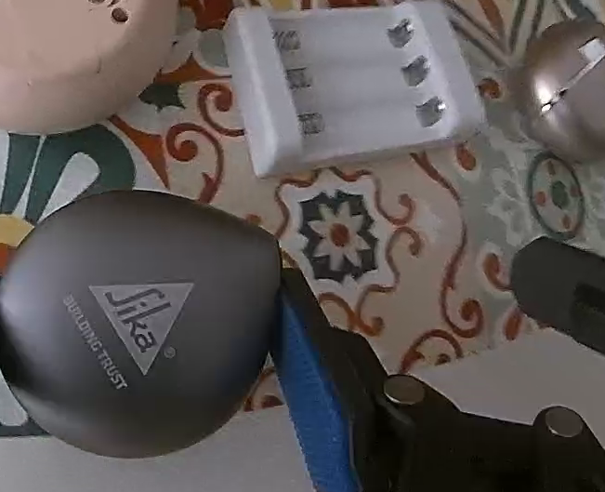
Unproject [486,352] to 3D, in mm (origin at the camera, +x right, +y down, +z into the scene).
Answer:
(59, 35, 172)

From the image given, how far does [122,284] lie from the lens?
99mm

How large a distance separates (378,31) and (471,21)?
0.178 ft

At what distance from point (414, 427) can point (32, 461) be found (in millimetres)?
94

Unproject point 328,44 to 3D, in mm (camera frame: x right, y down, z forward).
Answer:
(10, -60, 165)

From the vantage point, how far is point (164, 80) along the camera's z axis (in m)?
0.154

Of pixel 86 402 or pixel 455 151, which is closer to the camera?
pixel 86 402

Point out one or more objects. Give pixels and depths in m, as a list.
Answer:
- grey pebble-shaped case (140, 330): 0.098 m
- white battery holder (353, 85): 0.166 m

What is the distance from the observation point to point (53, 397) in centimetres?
9.4

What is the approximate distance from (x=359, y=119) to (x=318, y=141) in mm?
16

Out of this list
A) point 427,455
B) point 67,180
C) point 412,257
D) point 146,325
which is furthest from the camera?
point 412,257

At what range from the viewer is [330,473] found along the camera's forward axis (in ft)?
0.273

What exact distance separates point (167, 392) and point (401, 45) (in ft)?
0.420

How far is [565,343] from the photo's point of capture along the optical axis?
7.27 inches

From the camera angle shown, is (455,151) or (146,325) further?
(455,151)

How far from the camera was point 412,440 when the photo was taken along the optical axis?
7.9 centimetres

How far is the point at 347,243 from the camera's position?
0.534 feet

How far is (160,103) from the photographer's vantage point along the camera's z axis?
15.3 cm
